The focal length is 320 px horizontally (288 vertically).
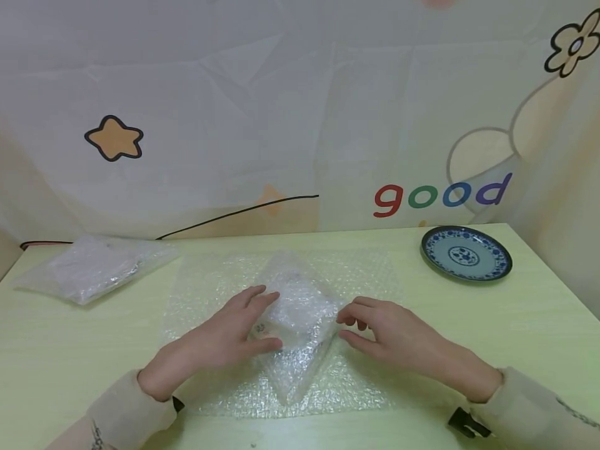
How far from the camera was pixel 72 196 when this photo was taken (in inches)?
21.32

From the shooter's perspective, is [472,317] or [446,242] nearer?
[472,317]

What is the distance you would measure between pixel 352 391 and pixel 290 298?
15.8 cm

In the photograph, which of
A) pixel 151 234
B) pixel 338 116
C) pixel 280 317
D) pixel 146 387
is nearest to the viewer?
pixel 146 387

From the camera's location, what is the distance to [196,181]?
560 mm

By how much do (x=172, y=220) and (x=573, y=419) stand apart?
619mm

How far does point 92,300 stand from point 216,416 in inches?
11.62

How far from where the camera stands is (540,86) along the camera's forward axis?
0.529 m

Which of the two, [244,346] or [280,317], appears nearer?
[244,346]

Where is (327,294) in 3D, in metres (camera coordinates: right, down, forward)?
(0.044, 0.129, 0.540)

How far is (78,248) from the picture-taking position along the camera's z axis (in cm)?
57.2

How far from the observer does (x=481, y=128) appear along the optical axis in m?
0.571

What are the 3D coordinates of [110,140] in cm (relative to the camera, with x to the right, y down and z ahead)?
(-30.7, -15.2, 49.3)

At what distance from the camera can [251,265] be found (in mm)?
592

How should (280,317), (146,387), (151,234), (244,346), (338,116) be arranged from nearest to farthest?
(146,387)
(244,346)
(280,317)
(338,116)
(151,234)

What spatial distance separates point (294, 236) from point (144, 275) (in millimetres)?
301

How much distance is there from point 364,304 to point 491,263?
31.3 cm

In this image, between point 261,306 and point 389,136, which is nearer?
point 261,306

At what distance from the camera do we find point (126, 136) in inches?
19.43

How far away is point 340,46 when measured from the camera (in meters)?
0.455

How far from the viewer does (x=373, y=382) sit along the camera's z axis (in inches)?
17.21

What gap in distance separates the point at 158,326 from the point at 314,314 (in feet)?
0.811

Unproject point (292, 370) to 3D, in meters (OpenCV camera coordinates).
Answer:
(-0.011, 0.217, 0.429)
